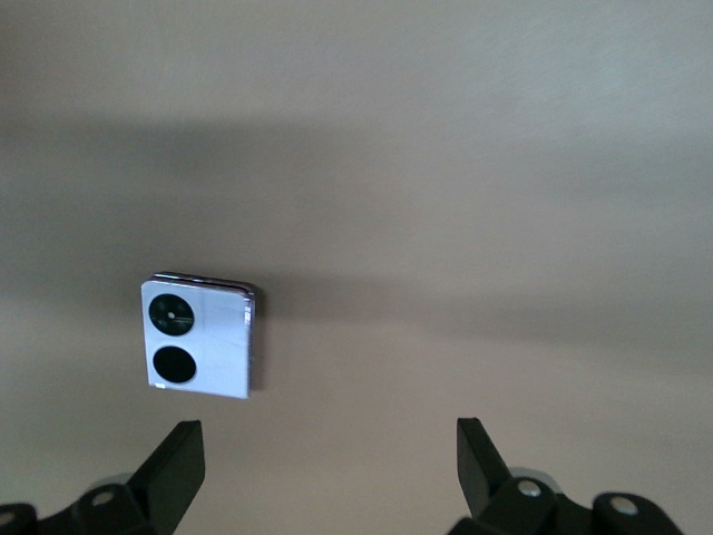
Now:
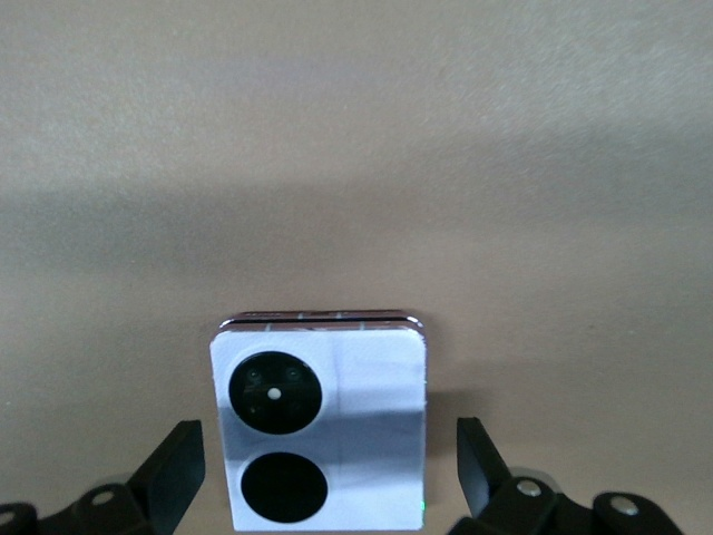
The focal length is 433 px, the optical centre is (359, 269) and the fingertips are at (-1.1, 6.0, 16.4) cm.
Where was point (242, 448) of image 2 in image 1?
[154, 341]
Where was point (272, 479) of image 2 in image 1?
[168, 359]
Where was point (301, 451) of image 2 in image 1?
[183, 347]
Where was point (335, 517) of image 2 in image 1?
[200, 383]
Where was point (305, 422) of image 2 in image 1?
[185, 332]
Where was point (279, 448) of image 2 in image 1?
[172, 343]
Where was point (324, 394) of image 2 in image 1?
[196, 319]
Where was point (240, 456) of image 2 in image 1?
[153, 345]
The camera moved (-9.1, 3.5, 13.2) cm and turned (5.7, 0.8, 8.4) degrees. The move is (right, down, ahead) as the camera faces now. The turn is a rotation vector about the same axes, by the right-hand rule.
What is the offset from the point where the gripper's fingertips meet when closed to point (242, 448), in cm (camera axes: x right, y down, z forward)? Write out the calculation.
Match in image 1: (154, 341)
Lens distortion: small
Corrected for the turn = (154, 341) rotated by (-5.7, -0.8, -8.4) degrees = (158, 418)
Shift in x = 158 - 242 = -84 px
Pixels from centre = 158 - 359 = -201 px
Depth = (focal length × move right - pixels from centre × move ahead) / shift = (433 × (-9.1) - (-201) × 13.2) / (-84) = (-3940.3 - (-2653.2)) / (-84) = -1287.1 / (-84) = 15.3 cm
Right of the camera = (x - centre x) × depth / focal length = (242 - 359) × 15.3 / 433 = -4.1 cm
Down from the camera = (y - centre y) × depth / focal length = (448 - 269) × 15.3 / 433 = 6.3 cm
Offset = (right, down, depth) - fingertips = (-4.1, 6.3, 15.3) - (-1.1, 6.0, 16.4) = (-3.0, 0.3, -1.1) cm
If I closed now, would that point be between the fingertips? maybe
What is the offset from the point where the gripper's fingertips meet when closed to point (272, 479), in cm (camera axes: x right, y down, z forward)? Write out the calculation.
Match in image 1: (168, 359)
Lens distortion: small
Corrected for the turn = (168, 359) rotated by (-5.7, -0.8, -8.4) degrees = (174, 434)
Shift in x = 174 - 272 = -98 px
Pixels from centre = 174 - 359 = -185 px
Depth = (focal length × move right - pixels from centre × move ahead) / shift = (433 × (-9.1) - (-185) × 13.2) / (-98) = (-3940.3 - (-2442)) / (-98) = -1498.3 / (-98) = 15.3 cm
Right of the camera = (x - centre x) × depth / focal length = (272 - 359) × 15.3 / 433 = -3.1 cm
Down from the camera = (y - centre y) × depth / focal length = (479 - 269) × 15.3 / 433 = 7.4 cm
Offset = (right, down, depth) - fingertips = (-3.1, 7.4, 15.3) - (-1.1, 6.0, 16.4) = (-2.0, 1.4, -1.1) cm
If I closed now, would that point be between the fingertips? maybe
